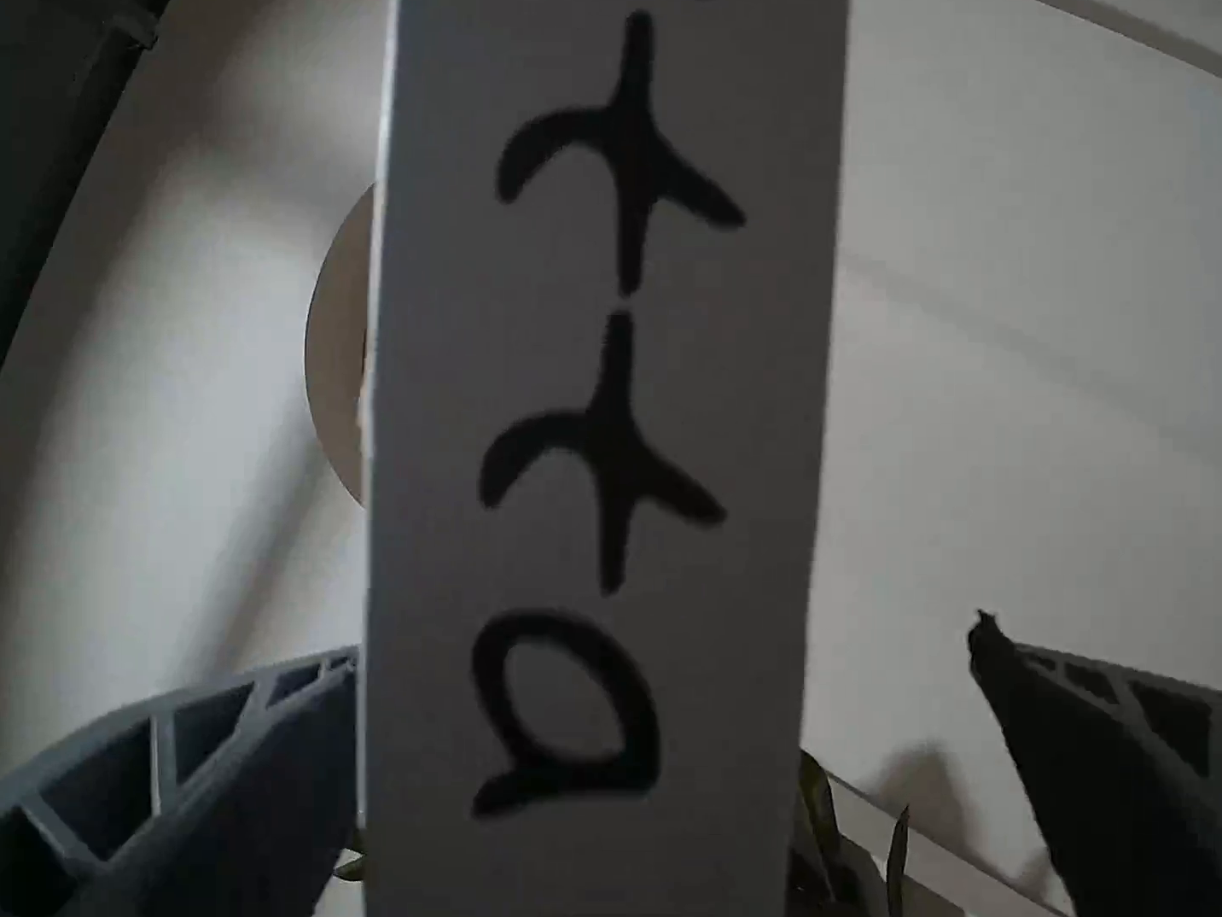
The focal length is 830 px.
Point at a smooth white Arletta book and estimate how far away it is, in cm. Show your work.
Pixel: (604, 262)
Opposite edges: (369, 410), (822, 434)
Span in pixels = √((822 - 369)² + (434 - 410)²) = 454 px
Real span ≈ 3.9 cm
Depth = focal length · real span / span in pixels = 830 · 3.9 / 454 = 7.1 cm
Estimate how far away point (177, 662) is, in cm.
159.3
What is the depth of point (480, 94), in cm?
6.9
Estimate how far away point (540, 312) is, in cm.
7.1
